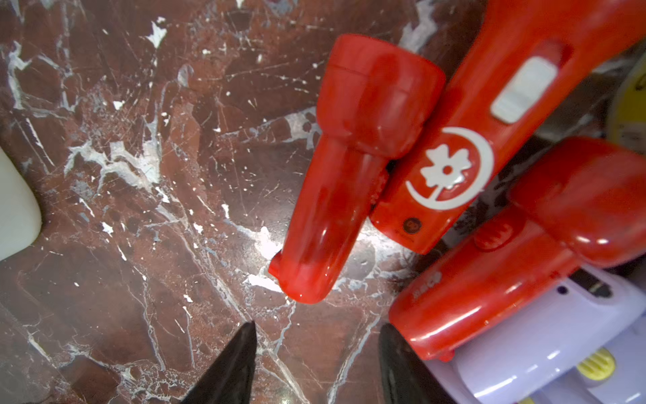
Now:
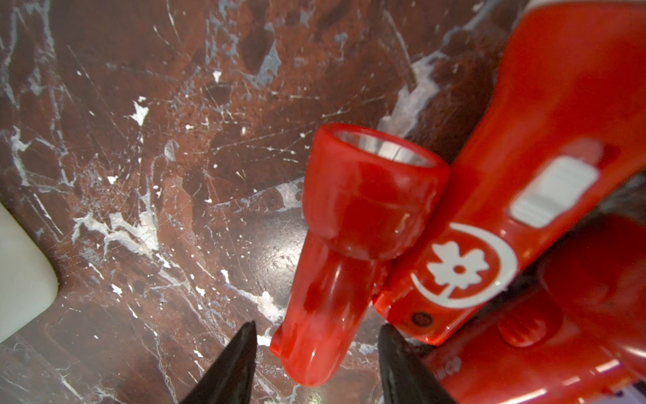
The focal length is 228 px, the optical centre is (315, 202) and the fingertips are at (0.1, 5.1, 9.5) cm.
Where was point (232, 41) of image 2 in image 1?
out of view
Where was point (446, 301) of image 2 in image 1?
[434, 203]
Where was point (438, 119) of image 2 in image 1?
[435, 55]
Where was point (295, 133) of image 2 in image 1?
[308, 63]
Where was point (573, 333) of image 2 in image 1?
[533, 233]
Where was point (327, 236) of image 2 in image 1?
[339, 132]
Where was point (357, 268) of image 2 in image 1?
[364, 162]
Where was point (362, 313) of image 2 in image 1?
[362, 220]
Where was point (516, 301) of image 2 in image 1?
[489, 219]
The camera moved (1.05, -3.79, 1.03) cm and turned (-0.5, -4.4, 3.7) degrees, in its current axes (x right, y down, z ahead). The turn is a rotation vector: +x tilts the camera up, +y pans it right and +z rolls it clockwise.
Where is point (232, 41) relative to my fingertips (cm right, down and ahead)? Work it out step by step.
Same point in image 1: out of view, so can't triangulate
Depth ≈ 9.9 cm
Right of the camera ≈ -3.6 cm
Down from the camera ≈ -6.5 cm
From the fingertips = (right, down, depth) − fingertips = (-3.6, -6.5, 9.9) − (0.1, 5.1, 9.5) = (-3.7, -11.6, 0.4) cm
Would the fingertips close on that exact spot? no
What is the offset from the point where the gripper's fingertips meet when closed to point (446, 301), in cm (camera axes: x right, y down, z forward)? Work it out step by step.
Same point in image 1: (434, 203)
Lens distortion: small
Without the rotation = (434, 203) rotated by (0.5, 4.4, -3.7) degrees = (457, 192)
Disparity in y = 192 − 301 = -109 px
Pixels from centre = 192 − 202 = -10 px
Depth = (focal length × move down − pixels from centre × move ahead) ÷ disparity = (228 × (-3.79) − (-10) × 1.03) ÷ (-109) = (-864.12 − (-10.3)) ÷ (-109) = -853.82 ÷ (-109) = 7.8 cm
Right of the camera ≈ 4.5 cm
Down from the camera ≈ 3.2 cm
From the fingertips = (right, down, depth) − fingertips = (4.5, 3.2, 7.8) − (0.1, 5.1, 9.5) = (4.4, -1.9, -1.7) cm
Would the fingertips close on that exact spot? no
